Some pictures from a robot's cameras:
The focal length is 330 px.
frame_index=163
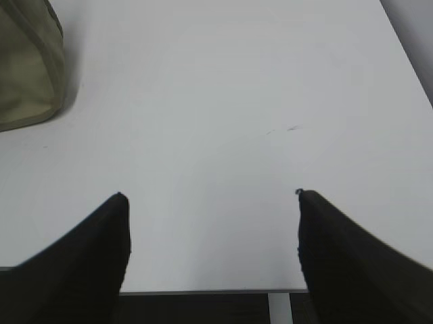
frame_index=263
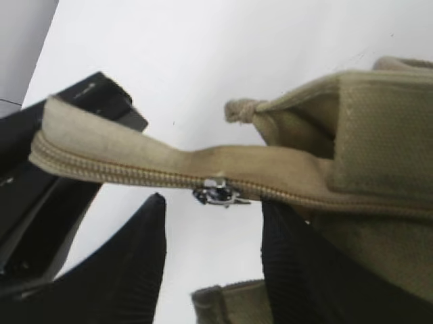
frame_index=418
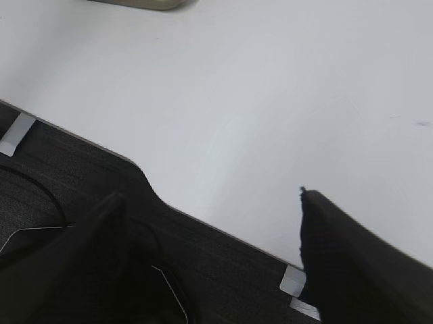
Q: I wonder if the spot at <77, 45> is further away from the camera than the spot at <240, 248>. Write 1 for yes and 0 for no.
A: 0
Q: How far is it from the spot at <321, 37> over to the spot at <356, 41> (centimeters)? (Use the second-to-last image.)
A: about 3.4 cm
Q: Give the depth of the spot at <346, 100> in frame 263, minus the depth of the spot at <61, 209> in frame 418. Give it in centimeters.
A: -96.0 cm
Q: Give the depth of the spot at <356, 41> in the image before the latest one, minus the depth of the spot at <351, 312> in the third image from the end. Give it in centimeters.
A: 22.9 cm
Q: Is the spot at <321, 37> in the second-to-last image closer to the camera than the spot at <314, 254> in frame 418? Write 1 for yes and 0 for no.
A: 0
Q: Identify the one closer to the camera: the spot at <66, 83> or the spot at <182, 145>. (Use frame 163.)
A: the spot at <182, 145>
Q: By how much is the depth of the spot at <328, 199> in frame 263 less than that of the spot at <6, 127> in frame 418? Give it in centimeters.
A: 106.2 cm
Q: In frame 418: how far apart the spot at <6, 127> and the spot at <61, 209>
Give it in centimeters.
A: about 37.3 cm
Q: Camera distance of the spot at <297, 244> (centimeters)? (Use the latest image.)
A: about 29.5 cm
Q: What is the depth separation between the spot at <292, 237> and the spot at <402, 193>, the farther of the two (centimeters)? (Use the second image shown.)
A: about 2.0 cm
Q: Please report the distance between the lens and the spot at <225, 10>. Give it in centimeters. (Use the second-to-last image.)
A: about 38.2 cm
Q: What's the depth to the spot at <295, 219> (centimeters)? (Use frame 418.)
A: about 30.3 cm
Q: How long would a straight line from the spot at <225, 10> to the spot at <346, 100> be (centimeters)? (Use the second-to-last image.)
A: about 30.6 cm
